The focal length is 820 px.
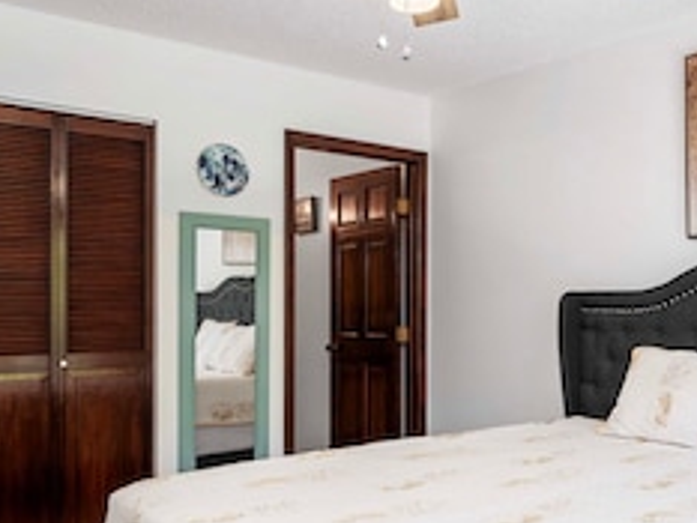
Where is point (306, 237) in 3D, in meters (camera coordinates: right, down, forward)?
(-0.25, -0.16, 6.32)

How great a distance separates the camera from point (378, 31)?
155 inches

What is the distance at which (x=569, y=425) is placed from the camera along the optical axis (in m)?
3.40

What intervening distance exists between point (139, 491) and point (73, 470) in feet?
5.79

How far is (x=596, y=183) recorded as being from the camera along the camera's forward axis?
3897 mm

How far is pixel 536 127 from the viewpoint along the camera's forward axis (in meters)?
4.27

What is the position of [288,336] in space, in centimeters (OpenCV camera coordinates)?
(-28, 42, 457)

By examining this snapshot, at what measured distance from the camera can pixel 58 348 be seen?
13.1 ft

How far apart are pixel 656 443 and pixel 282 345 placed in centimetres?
226

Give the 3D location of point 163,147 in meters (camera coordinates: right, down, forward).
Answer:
(-0.84, -0.53, 4.28)

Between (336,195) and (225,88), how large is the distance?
5.21 ft

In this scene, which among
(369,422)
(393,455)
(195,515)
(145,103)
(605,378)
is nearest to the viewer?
(195,515)

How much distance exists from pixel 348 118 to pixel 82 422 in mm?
2115

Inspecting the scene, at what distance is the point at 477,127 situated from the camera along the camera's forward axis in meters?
4.71

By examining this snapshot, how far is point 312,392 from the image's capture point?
6195mm

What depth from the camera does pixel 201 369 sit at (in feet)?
14.3

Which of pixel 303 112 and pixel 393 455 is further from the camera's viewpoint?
pixel 303 112

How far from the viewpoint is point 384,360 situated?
5267mm

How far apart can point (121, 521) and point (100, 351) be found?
186cm

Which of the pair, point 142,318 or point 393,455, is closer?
point 393,455

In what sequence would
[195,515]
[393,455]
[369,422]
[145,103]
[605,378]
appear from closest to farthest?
[195,515]
[393,455]
[605,378]
[145,103]
[369,422]

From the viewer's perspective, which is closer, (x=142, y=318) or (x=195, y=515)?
(x=195, y=515)

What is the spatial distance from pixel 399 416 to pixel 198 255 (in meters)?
1.61
